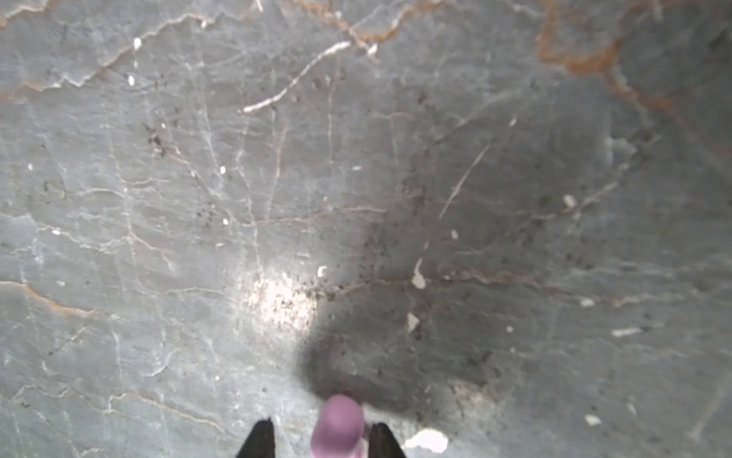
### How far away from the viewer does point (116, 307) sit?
Roughly 0.109 m.

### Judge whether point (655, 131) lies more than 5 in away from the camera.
No.

